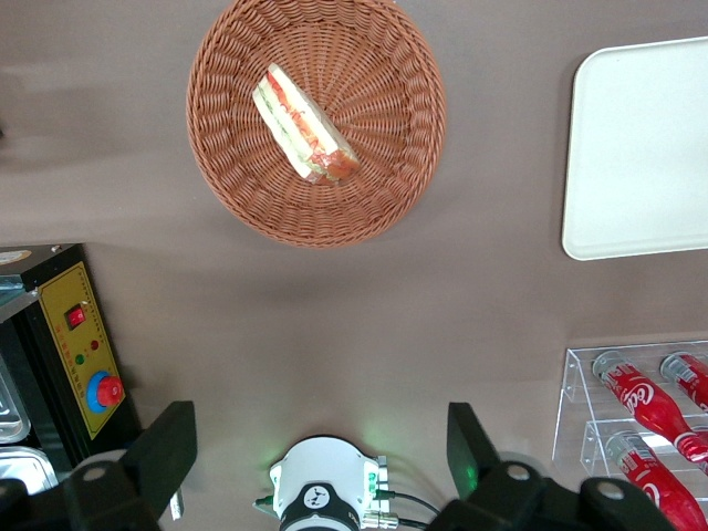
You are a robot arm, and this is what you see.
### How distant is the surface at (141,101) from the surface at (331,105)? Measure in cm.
roughly 23.5 cm

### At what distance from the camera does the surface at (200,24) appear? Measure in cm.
roughly 49.4 cm

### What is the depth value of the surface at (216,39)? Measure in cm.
roughly 45.1 cm

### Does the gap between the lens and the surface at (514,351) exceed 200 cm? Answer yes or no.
no

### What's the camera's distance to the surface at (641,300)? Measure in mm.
roughly 628 mm

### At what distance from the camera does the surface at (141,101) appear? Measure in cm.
roughly 52.5 cm

